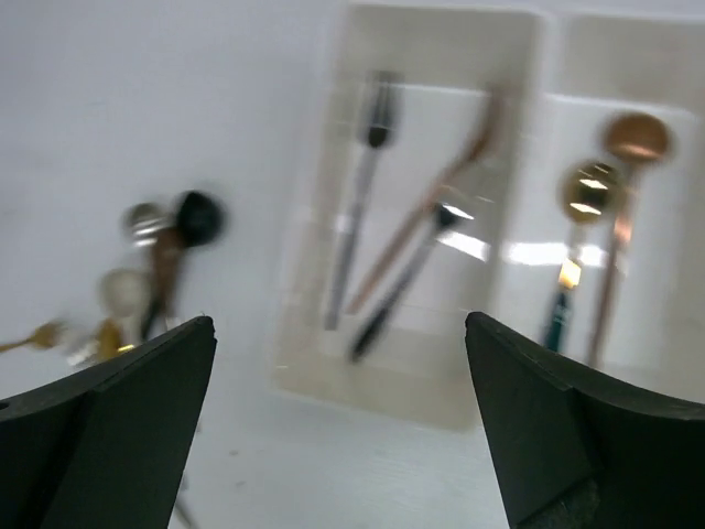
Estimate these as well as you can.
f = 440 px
> How far does the hand have to reach forward to get level with the copper utensil handle seen at (622,228)?
15.1 centimetres
> How far does the hand have to reach forward to get level with the dark teal handle seen at (559,322)?
9.9 centimetres
> The dark teal handle seen at (559,322), relative to the gripper: left side or right side?
right
> Checking alignment with the copper utensil handle seen at (622,228): does the arm go left or right?
right
